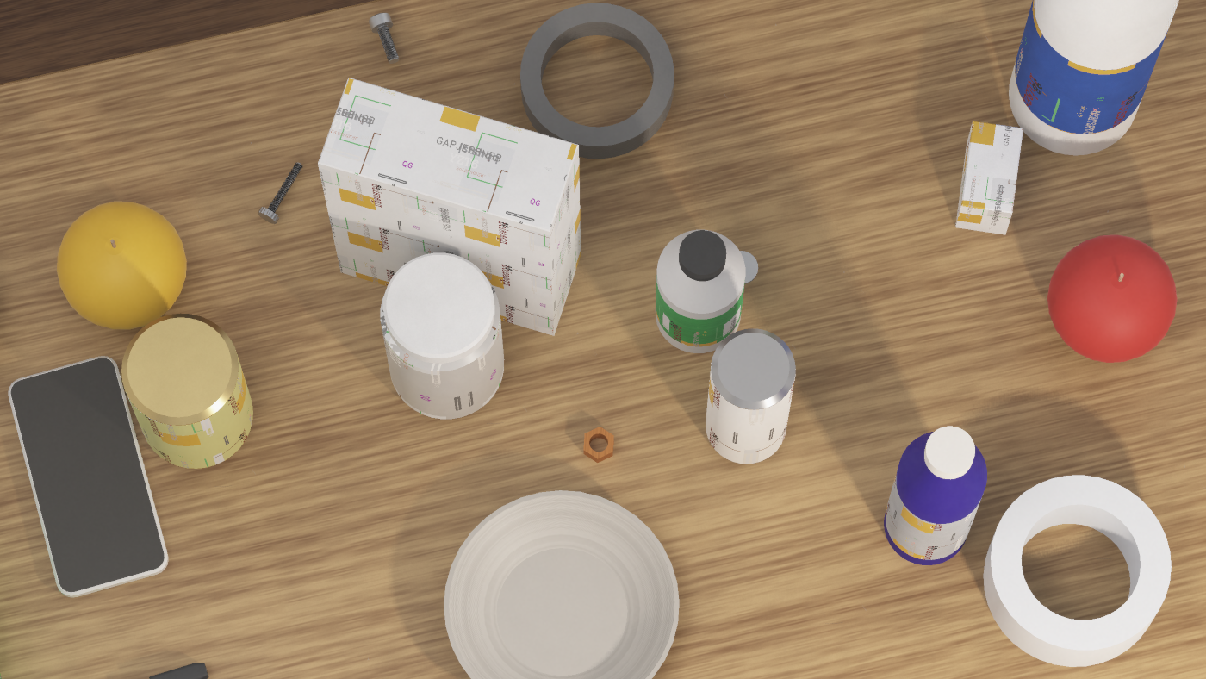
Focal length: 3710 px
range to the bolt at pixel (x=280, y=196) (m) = 2.48
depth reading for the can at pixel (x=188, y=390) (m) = 2.33
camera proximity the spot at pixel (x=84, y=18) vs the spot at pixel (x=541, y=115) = spot at pixel (x=541, y=115)
